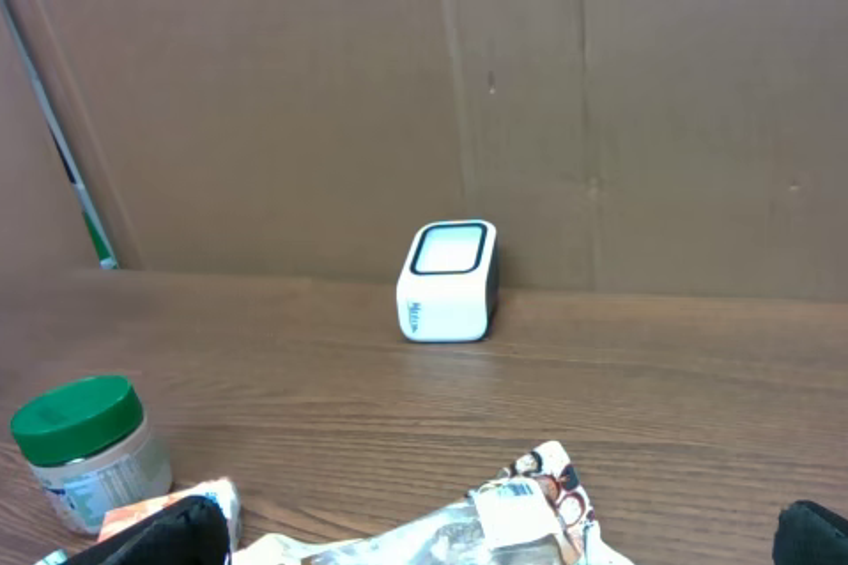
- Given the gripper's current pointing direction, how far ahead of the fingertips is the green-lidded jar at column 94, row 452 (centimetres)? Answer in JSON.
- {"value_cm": 20.6}
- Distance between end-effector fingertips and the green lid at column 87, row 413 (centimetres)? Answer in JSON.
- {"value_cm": 36.1}
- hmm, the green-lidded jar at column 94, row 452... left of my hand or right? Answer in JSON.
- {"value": "left"}
